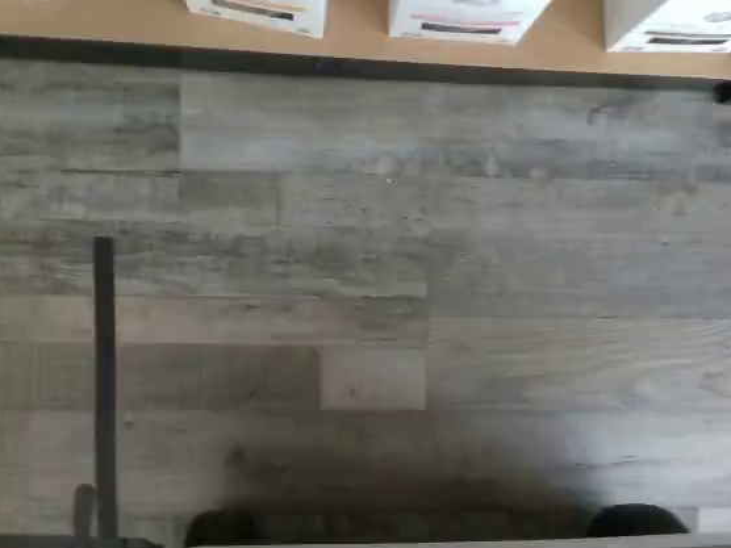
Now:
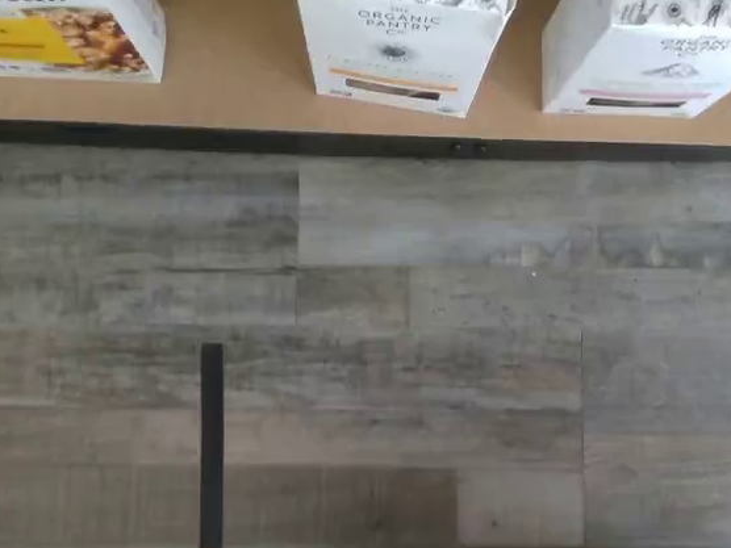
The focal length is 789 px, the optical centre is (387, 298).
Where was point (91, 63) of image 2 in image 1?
out of view
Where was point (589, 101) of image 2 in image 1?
[422, 26]
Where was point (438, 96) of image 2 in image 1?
[292, 16]
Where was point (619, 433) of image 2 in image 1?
[458, 316]
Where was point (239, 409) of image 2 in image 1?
[129, 295]
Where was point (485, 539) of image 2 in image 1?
[343, 404]
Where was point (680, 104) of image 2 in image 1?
[498, 31]
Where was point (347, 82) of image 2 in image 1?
[212, 1]
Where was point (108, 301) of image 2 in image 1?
[8, 198]
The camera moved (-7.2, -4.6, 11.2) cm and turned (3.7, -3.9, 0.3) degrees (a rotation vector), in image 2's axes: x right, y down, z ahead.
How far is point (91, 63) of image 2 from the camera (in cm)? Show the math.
In image 1: out of view, so can't triangulate
Estimated depth ≈ 57.6 cm
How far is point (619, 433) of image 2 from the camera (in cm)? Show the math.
In image 1: (458, 316)
Lens distortion: small
Corrected for the turn = (458, 316) rotated by (-3.7, 3.9, -0.3) degrees = (513, 367)
Parallax in x = 513 − 619 = -106 px
Pixels from centre = 513 − 387 = 126 px
Depth = (focal length × move right − pixels from centre × move ahead) ÷ parallax = (789 × (-7.2) − 126 × 11.2) ÷ (-106) = (-5680.8 − 1411.2) ÷ (-106) = -7092 ÷ (-106) = 66.9 cm
